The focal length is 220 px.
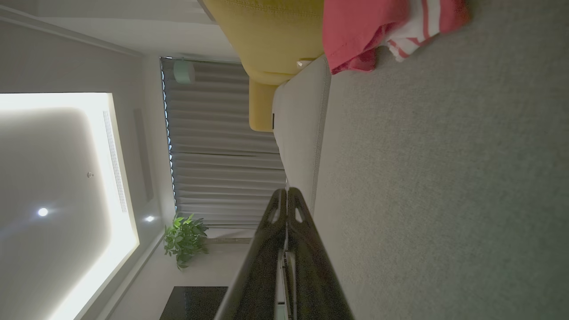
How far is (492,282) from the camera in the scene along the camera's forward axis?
0.111 m

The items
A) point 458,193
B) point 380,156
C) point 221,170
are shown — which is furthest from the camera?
point 221,170

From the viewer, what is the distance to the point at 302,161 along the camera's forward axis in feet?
2.391

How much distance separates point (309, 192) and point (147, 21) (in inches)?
71.93

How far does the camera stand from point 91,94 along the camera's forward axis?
2.386 meters

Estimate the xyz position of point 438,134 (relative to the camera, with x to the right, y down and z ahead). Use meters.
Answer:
(0.102, -0.029, 0.144)

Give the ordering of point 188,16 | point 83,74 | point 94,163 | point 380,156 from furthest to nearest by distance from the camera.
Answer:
point 94,163 > point 83,74 > point 188,16 > point 380,156

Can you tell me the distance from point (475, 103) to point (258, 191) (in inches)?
162.21

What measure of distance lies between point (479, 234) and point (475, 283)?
0.029 metres

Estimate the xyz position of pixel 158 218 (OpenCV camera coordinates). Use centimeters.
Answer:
(-238.4, 77.3, 407.9)

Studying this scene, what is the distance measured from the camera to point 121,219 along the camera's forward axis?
308.7 centimetres

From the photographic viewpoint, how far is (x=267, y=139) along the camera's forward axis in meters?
3.878

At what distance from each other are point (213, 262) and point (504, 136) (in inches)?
149.27

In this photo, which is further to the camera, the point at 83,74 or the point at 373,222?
the point at 83,74

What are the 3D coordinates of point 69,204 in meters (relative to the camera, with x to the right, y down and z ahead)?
(-2.299, 0.292, 2.248)

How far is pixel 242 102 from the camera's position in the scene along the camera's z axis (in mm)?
3634

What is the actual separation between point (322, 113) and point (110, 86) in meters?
3.145

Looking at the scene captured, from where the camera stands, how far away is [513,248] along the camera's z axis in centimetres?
10.2

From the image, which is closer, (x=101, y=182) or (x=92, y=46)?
(x=92, y=46)

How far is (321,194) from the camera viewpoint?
1.303ft

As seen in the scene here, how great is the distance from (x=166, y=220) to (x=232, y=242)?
1.443 metres

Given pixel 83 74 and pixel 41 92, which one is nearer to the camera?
pixel 41 92

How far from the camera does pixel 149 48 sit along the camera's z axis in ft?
8.824
